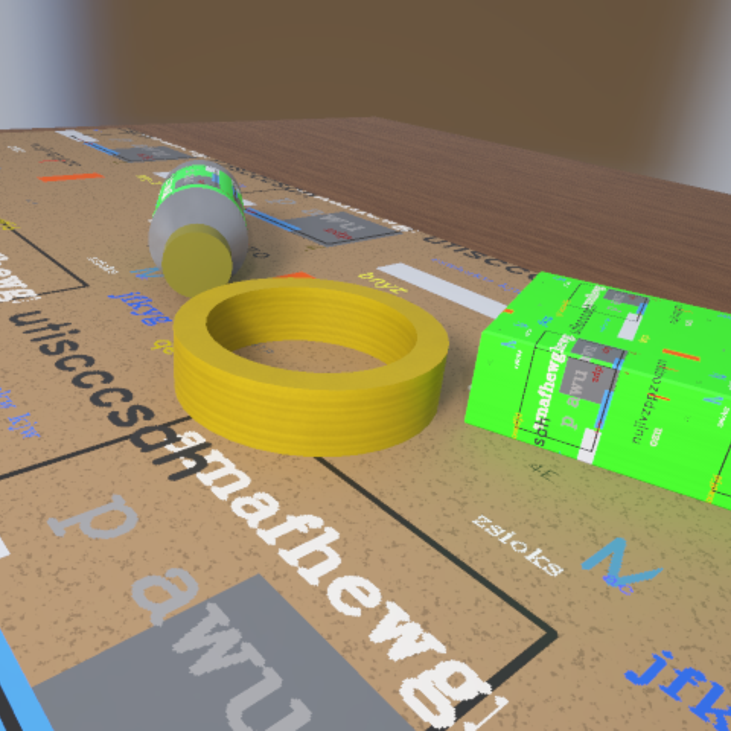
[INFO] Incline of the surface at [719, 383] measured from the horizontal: 0 deg
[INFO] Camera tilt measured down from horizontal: 26 deg
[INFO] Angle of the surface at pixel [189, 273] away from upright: 0 deg
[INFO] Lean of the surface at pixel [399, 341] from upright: 0 deg
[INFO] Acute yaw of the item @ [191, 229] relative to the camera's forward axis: 14 deg
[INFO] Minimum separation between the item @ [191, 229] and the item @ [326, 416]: 0.7 in
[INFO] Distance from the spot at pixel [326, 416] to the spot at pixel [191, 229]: 4.9 in
